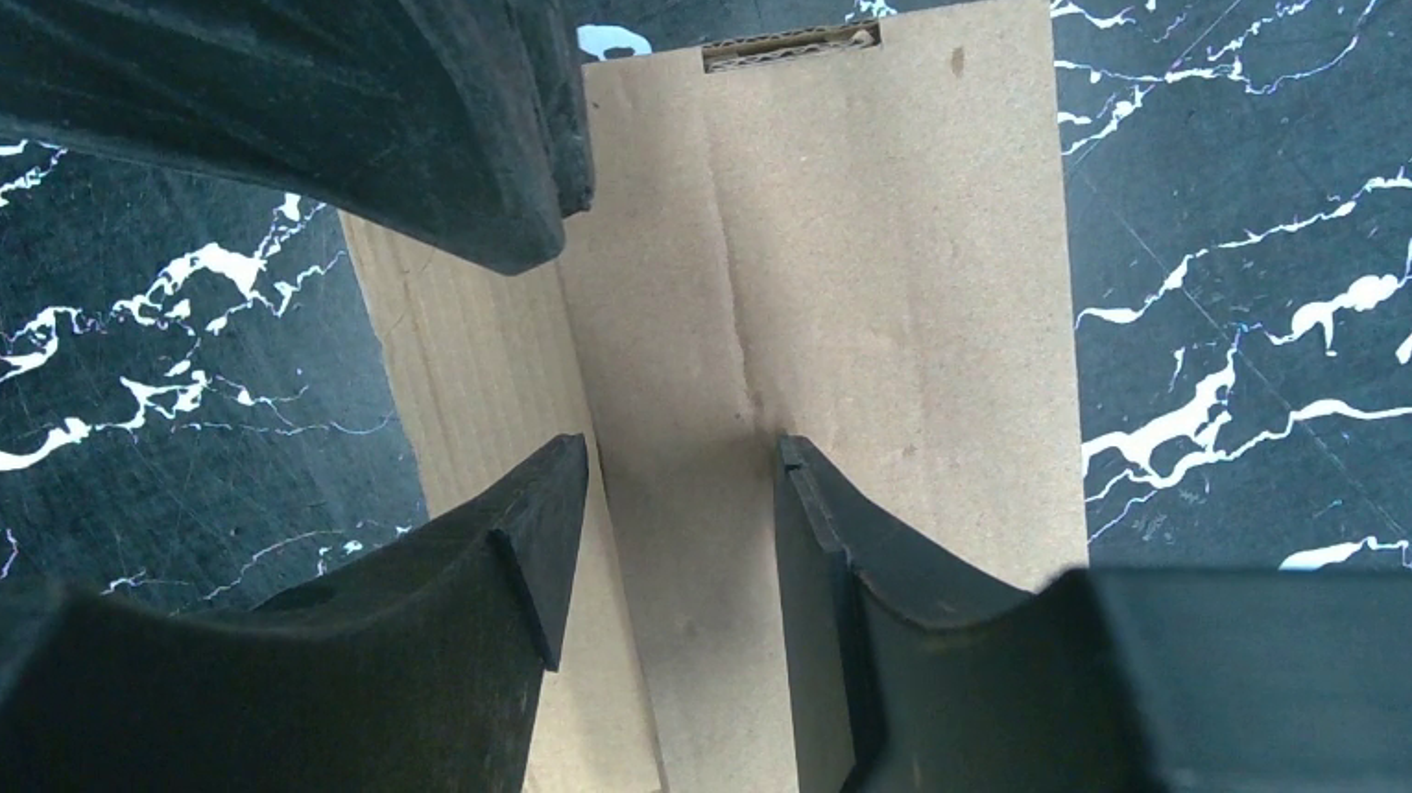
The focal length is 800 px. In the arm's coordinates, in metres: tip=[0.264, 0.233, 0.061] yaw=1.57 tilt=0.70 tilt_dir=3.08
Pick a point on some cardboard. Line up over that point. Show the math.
Cardboard: at (814, 259)
Where the gripper would land: (673, 452)
Gap right in the picture ≈ 0.026 m
Gap up in the picture ≈ 0.036 m
Picture right, in the arm's axes = (cos(yaw), sin(yaw)) = (cos(1.57), sin(1.57)) = (0.001, 1.000)
Picture up, in the arm's axes = (-sin(yaw), cos(yaw)) = (-1.000, 0.001)
Move = gap right · picture right + gap up · picture up = 0.026 · (0.001, 1.000) + 0.036 · (-1.000, 0.001) = (-0.036, 0.026) m
Target = tip + move = (0.264, 0.233) + (-0.036, 0.026) = (0.228, 0.259) m
Distance to move = √((-0.036)² + 0.026²) = 0.044 m
Already lined up (within 0.02 m)? 0.044 ≥ 0.02, so no
